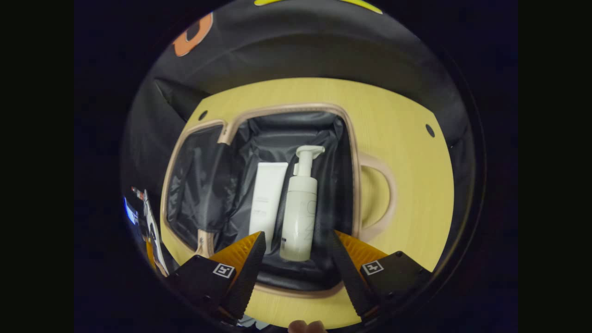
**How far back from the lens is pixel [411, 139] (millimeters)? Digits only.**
269

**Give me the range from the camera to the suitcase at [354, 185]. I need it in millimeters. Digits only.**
165

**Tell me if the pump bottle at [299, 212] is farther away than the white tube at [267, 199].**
no

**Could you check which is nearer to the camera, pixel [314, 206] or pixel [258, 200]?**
pixel [314, 206]

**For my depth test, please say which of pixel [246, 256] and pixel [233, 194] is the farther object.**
pixel [233, 194]

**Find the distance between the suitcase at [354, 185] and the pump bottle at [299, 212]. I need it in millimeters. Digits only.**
77

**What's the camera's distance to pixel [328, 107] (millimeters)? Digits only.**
224

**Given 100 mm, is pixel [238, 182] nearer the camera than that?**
no

